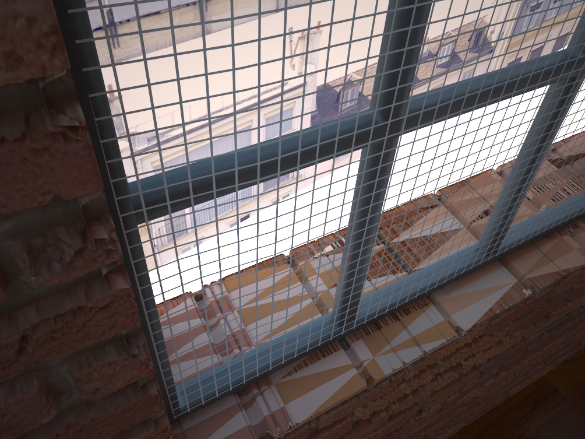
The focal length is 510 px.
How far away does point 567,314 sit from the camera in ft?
4.03

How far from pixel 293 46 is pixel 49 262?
5250 millimetres

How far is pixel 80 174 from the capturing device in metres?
0.27

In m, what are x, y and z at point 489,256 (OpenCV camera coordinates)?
(0.35, 0.06, 0.91)

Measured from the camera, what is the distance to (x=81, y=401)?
455 mm

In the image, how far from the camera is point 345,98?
6.42m

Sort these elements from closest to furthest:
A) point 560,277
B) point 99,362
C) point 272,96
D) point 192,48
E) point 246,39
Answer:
point 99,362 < point 560,277 < point 192,48 < point 246,39 < point 272,96

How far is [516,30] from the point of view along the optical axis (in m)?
8.29

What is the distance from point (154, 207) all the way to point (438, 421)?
3.34 feet

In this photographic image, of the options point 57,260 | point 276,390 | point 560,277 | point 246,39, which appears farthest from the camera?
point 246,39

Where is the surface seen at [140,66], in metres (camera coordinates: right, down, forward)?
(-1.29, -1.30, 4.23)

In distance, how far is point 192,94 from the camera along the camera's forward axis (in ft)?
15.7

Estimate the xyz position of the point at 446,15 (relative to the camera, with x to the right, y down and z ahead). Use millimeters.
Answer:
(2091, -2761, 6678)

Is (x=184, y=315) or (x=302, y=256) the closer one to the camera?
(x=184, y=315)

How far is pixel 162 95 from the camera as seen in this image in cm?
458

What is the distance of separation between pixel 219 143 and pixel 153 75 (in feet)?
4.11

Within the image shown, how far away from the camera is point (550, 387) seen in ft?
5.03

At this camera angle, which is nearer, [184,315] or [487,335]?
[184,315]

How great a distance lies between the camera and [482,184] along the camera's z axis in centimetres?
107

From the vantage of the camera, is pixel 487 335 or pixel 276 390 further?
pixel 487 335

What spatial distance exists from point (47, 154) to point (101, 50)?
413 cm

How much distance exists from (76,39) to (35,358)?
0.71 ft

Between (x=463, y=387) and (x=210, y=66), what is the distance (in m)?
4.15
